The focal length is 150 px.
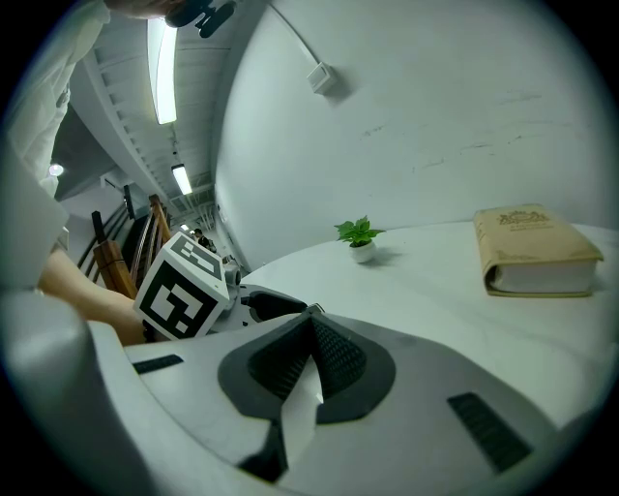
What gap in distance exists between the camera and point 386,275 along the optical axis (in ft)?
0.814

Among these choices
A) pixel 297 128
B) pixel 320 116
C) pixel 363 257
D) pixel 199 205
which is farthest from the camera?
pixel 199 205

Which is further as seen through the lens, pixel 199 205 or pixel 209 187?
pixel 199 205

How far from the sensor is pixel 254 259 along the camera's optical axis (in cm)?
237.1

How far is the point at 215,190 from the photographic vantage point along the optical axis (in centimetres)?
301.4

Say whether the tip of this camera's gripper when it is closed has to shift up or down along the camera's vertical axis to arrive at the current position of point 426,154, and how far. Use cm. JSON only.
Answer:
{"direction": "up", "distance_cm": 28.8}

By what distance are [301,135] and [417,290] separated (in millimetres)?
707

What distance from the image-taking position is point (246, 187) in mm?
1328

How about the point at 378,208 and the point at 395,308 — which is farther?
the point at 378,208

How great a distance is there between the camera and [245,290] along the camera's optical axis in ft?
0.620

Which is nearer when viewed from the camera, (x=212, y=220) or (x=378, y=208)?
(x=378, y=208)

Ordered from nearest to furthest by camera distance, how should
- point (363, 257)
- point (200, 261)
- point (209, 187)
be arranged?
point (200, 261)
point (363, 257)
point (209, 187)

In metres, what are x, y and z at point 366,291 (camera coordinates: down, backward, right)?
(0.079, -0.233, 0.089)

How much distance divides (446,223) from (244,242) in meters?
2.736

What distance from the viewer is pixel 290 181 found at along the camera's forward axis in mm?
772

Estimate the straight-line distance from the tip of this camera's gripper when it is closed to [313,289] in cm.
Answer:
20.3

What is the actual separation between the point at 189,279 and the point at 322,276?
0.288 meters

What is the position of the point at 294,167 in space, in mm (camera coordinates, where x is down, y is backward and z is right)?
(-394, -695, -96)

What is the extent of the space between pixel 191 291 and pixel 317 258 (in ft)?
1.346

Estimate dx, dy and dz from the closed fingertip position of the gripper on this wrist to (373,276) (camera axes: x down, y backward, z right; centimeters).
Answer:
(0.9, -15.7, 12.2)

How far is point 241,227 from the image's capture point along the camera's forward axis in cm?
218.8

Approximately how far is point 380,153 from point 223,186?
2517mm

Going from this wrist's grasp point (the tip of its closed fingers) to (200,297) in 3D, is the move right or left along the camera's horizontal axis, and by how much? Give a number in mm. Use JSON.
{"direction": "left", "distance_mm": 77}

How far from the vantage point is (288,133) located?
0.615 m

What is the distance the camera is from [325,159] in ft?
1.772

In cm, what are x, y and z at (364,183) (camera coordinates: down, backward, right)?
(-21.0, -47.0, 17.6)

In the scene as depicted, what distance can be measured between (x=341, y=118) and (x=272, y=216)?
87.0 centimetres
